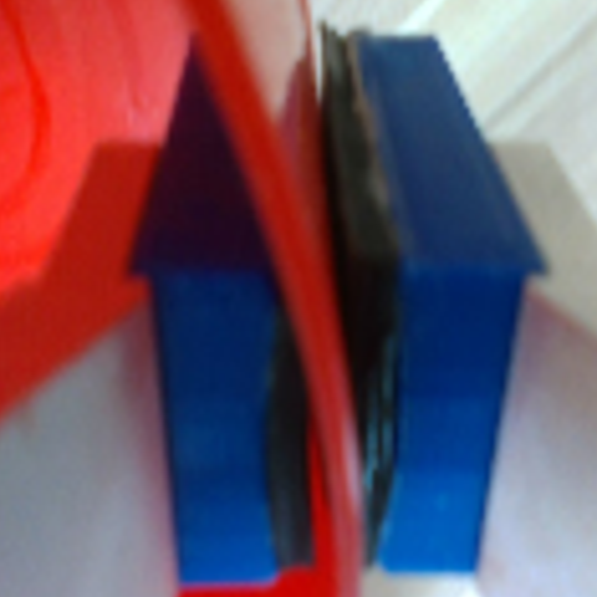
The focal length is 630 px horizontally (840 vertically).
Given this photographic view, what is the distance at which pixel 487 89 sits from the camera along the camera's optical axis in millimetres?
145

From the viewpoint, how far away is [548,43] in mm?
139

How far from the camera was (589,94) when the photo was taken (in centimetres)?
14.2

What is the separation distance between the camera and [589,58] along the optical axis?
0.140m

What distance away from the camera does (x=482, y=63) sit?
144 millimetres

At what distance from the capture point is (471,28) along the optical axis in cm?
14.1

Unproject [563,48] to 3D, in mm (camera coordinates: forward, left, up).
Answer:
(140, -58, 41)

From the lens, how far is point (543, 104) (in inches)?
5.69

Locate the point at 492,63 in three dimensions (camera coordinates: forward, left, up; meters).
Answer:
(0.143, -0.044, 0.040)

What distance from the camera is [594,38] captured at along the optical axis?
13.8 centimetres

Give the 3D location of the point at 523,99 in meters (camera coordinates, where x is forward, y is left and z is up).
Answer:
(0.145, -0.051, 0.034)

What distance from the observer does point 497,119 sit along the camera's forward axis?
148 millimetres
